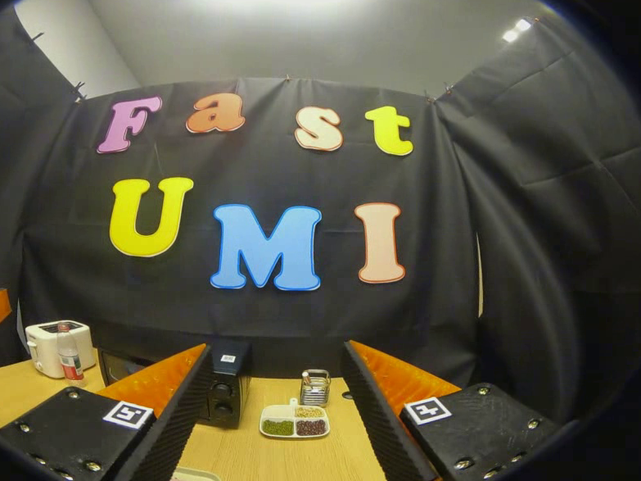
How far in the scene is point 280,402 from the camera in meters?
0.556

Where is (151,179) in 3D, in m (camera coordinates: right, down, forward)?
(-0.562, -0.237, 0.731)

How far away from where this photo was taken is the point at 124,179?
0.712 metres

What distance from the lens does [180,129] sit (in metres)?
0.787

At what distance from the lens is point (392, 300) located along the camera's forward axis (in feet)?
2.517

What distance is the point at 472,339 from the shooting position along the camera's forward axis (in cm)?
73.9

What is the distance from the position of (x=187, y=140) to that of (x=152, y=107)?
0.296 meters

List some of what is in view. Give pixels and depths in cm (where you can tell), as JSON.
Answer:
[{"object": "oven", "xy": [227, 397], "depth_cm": 40.5}, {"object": "metal holder", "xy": [315, 387], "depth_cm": 56.3}, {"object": "white toaster", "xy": [49, 350]}]

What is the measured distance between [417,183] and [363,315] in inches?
21.04

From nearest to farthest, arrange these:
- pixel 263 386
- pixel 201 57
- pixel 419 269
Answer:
pixel 263 386 → pixel 419 269 → pixel 201 57

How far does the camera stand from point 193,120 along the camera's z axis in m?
0.803

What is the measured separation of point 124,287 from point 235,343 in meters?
0.435

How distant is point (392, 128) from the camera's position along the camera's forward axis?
0.908 metres

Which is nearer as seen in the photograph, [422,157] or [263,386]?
[263,386]

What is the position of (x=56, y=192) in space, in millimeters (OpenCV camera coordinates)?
(-1042, -223, 631)

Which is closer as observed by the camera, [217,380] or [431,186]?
[217,380]

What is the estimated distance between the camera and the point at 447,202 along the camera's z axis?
0.842 metres

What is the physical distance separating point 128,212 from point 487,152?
125.8 cm
